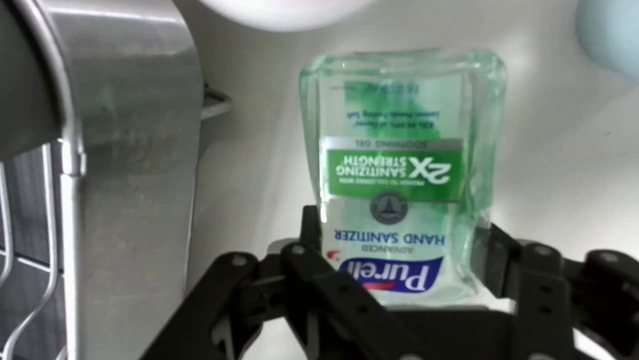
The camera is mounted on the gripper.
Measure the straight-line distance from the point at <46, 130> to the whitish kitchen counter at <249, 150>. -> ~126 mm
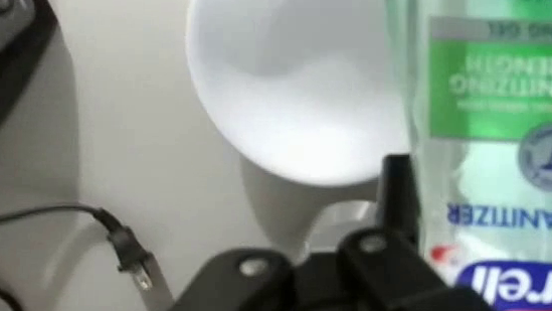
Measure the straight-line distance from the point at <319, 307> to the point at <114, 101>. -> ~368 mm
